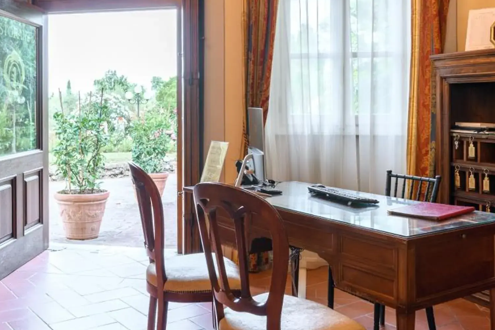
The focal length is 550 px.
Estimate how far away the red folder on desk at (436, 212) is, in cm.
242.4
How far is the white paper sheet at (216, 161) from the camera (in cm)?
290.8
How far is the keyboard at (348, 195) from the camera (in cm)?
275.4
